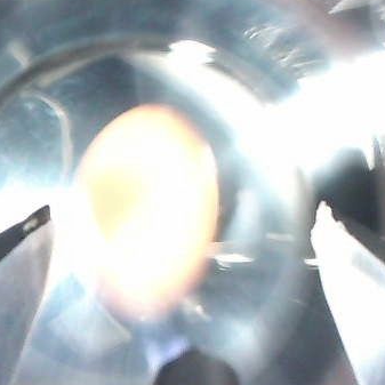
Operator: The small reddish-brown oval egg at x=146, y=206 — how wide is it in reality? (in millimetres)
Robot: I'd say 56 millimetres.
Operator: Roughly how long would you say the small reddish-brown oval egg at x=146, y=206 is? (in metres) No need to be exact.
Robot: Probably 0.08 metres.
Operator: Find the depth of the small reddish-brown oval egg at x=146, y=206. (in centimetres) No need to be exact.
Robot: 20 centimetres.
